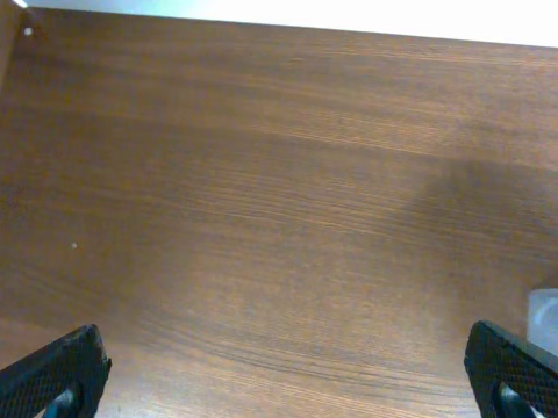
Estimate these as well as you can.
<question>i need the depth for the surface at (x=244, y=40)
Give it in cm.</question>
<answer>Close to 49.4 centimeters.</answer>
